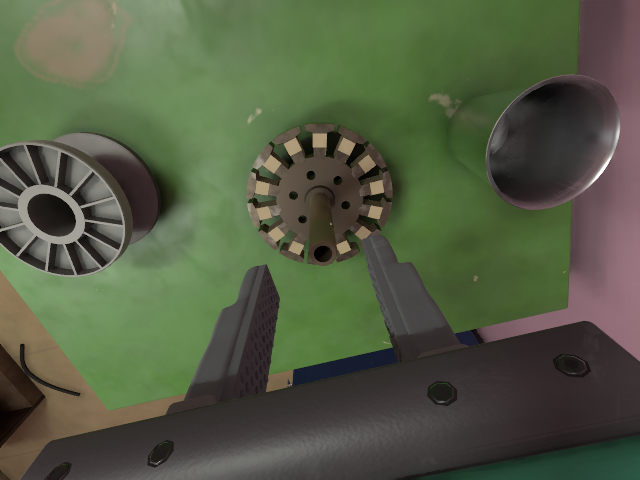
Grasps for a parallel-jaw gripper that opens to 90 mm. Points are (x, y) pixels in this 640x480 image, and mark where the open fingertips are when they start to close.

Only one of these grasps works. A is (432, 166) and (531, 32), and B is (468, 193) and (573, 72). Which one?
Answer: B

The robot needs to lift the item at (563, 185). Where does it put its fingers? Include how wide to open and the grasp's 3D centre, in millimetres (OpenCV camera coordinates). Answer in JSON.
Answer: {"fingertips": [[492, 206], [554, 64]], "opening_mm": 90, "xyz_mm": [130, -64, 214]}

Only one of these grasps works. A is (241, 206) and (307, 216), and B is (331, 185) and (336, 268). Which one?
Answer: B

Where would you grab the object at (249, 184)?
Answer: [[273, 221], [368, 239]]

